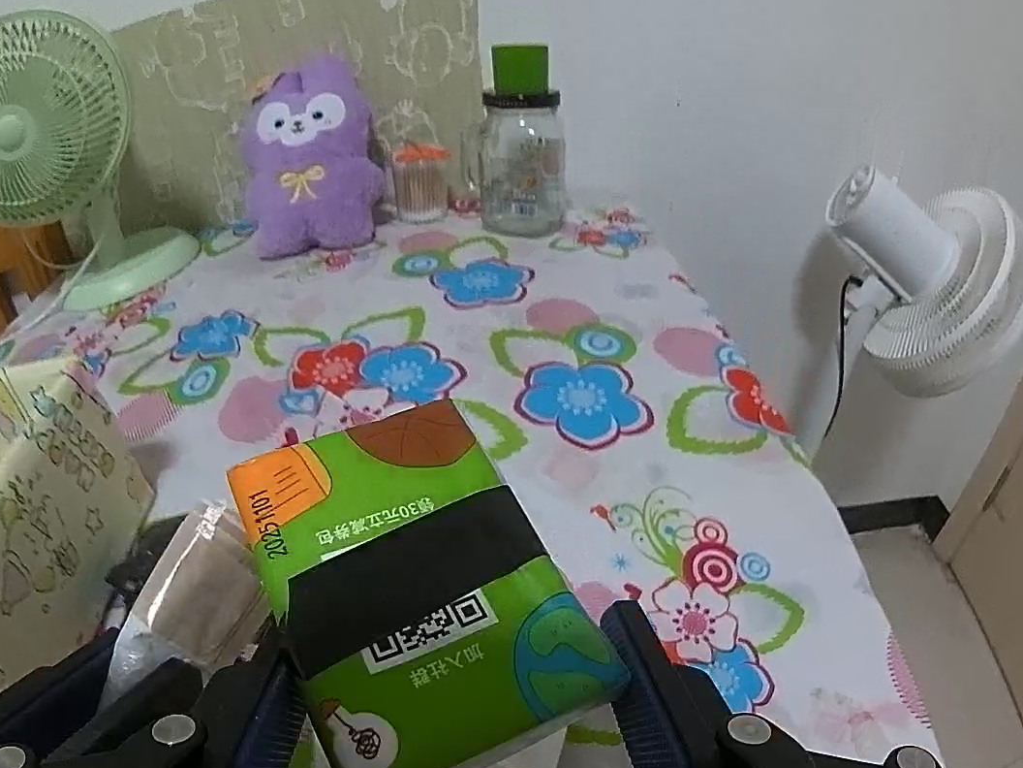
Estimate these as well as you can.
If a label said the green tissue pack is shorter than the purple plush toy, would the label be inaccurate? Return JSON.
Answer:
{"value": "no"}
Would it be a mistake to say the purple plush toy is farther from the camera than the green desk fan? Return JSON.
Answer:
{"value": "no"}
To slide the green desk fan away from the green tissue pack, which way do I push it, left or right, from the camera's view? Return JSON.
Answer:
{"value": "left"}
Suppose the robot wants the green desk fan dead centre in its view. Should it rotate the camera right or left? Return JSON.
Answer:
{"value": "left"}
Lit by the same flash from equal distance, which of the green tissue pack or the purple plush toy would block less of the light? Return JSON.
Answer:
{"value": "the green tissue pack"}
Someone directly behind the camera, looking where it looks, wants to face the purple plush toy. Should they turn right or left? Return JSON.
Answer:
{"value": "left"}
